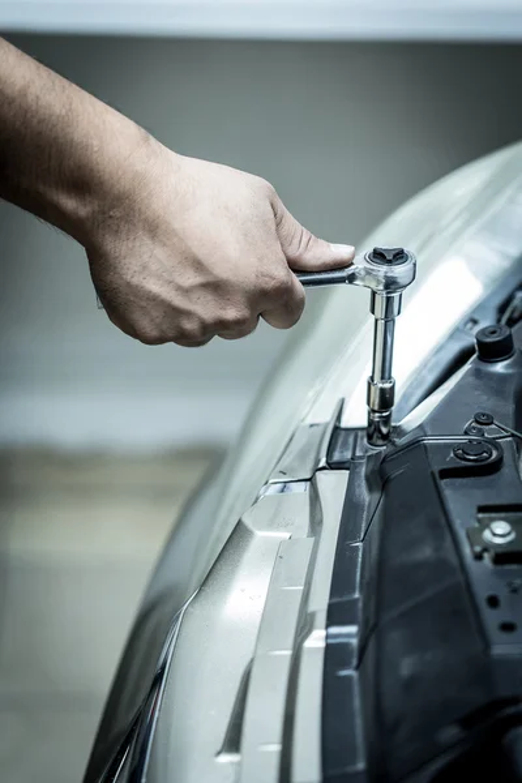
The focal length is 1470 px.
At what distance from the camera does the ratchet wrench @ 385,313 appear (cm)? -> Around 70.3 centimetres
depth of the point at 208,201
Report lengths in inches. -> Around 27.1 inches
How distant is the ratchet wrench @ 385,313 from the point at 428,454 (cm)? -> Around 7.1 centimetres
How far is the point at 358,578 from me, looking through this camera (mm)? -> Around 649 millimetres
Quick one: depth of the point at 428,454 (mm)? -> Around 693 millimetres
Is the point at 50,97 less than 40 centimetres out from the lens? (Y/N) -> N
